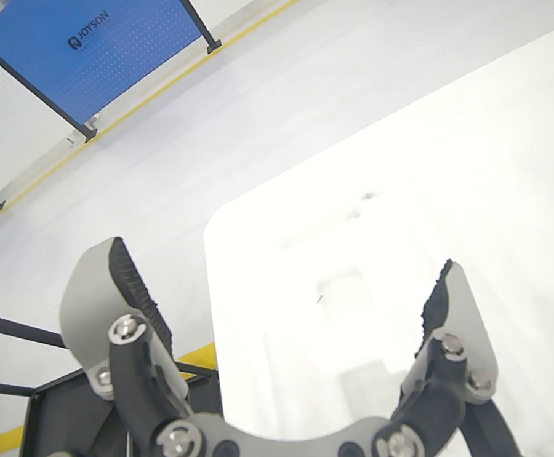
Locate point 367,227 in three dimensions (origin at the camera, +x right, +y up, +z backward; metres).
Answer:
(0.093, 0.001, -0.301)

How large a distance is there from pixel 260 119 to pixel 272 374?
1649 millimetres

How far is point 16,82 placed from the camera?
7.908 feet

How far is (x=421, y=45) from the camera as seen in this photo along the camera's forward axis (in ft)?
4.738

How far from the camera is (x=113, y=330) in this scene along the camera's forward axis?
0.086 meters

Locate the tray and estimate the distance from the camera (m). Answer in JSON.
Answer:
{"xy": [346, 282], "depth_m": 0.281}

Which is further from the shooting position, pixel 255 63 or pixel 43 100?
pixel 43 100

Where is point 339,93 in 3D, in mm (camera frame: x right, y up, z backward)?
(320, 692, -1526)

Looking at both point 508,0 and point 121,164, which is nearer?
point 508,0

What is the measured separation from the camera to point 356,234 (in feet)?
0.992

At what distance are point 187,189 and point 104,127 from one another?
5.699 ft

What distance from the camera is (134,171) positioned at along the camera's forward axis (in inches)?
82.22

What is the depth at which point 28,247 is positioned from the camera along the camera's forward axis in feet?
7.509

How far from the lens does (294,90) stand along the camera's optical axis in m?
1.716

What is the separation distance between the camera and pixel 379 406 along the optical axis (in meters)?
0.212

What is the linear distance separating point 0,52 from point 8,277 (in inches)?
67.24

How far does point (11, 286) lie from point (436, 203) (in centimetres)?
279.1
